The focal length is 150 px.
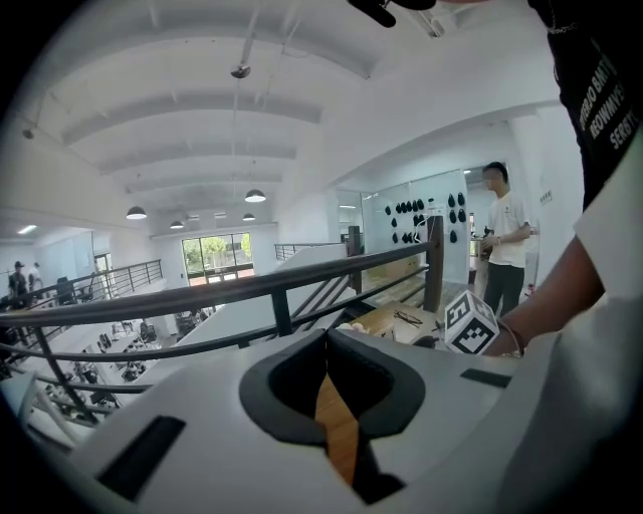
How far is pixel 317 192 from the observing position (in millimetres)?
3459

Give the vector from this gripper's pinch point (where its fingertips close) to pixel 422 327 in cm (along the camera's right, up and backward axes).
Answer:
(40.6, -24.6, -42.5)

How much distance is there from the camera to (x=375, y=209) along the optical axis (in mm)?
4271

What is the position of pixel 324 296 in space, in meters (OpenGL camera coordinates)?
(0.013, -0.642, -2.365)

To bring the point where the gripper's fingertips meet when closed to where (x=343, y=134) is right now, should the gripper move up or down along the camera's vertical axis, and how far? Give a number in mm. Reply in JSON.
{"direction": "up", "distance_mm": 2214}

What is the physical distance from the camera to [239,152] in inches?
124.84

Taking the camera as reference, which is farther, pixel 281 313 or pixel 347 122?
pixel 347 122

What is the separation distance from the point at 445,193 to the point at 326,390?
12.463ft

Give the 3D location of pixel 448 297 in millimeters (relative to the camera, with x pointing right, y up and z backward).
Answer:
(2135, -707, -2116)

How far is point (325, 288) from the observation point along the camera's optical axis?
94.69 inches

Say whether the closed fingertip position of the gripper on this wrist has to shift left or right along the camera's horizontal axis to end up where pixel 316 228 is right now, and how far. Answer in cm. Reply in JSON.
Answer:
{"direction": "left", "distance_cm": 16.5}

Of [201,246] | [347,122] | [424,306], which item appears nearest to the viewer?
[424,306]

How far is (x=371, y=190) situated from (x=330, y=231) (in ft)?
5.95

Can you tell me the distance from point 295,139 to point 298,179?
3.510 feet

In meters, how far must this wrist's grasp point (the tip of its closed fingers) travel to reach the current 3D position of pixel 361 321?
0.63

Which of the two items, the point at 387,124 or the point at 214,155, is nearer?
the point at 387,124

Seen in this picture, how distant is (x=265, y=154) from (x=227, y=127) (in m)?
1.25

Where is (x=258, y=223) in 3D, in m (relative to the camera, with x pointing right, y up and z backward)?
(-2.569, 1.317, -5.730)

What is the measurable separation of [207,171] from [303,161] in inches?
115.60

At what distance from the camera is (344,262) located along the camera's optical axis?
28.82 inches

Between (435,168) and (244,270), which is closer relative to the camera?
(435,168)

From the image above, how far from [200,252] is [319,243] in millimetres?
4907

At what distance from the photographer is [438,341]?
205 mm

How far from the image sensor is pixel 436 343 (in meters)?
0.21

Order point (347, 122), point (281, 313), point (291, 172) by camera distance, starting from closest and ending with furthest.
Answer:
point (281, 313), point (347, 122), point (291, 172)

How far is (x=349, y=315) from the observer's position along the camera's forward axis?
7.760 ft

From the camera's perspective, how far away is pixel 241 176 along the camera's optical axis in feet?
14.33
